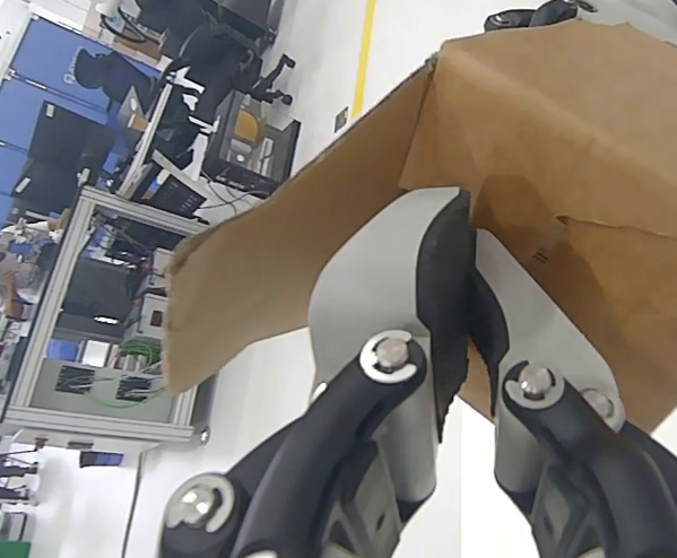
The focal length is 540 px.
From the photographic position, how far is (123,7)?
4.173 m

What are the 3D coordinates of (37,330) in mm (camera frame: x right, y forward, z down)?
(-1407, 2884, 237)

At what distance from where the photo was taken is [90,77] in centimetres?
392.4

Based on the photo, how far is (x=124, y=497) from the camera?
4080mm

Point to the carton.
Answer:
(615, 201)

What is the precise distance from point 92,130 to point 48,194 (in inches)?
24.50

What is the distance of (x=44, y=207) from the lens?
350.5 centimetres

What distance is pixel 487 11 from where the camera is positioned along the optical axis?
6.293 feet

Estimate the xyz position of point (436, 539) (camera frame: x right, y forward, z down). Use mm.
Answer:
(269, 1517, 725)

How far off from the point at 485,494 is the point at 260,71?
12.942 ft

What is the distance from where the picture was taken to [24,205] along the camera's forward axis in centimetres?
356.8

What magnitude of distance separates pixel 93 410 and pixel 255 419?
0.859m

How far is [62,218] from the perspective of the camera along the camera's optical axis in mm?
3282

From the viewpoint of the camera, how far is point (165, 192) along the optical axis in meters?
3.364
